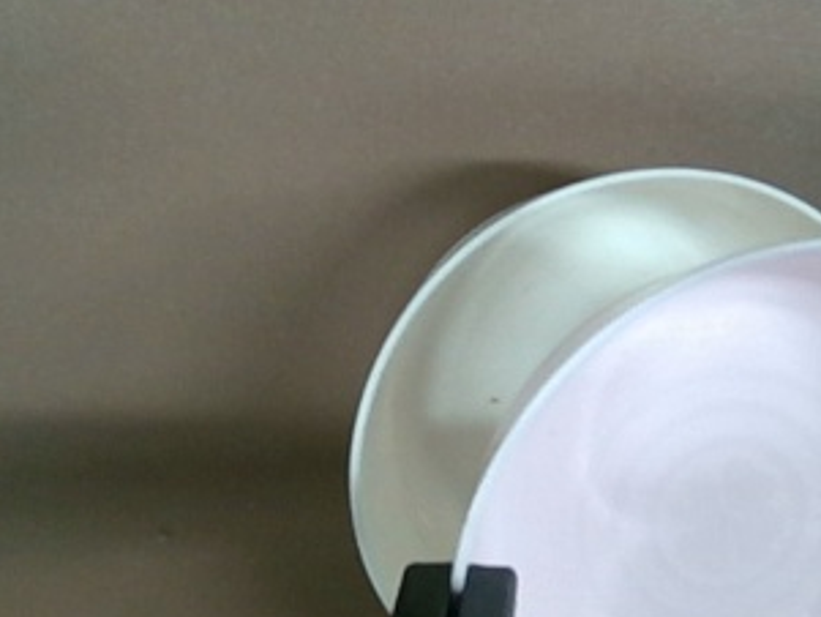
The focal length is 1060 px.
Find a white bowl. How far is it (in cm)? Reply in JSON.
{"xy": [574, 252], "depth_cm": 22.6}
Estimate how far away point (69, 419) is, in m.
0.224
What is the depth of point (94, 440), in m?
0.226
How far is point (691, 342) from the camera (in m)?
0.190
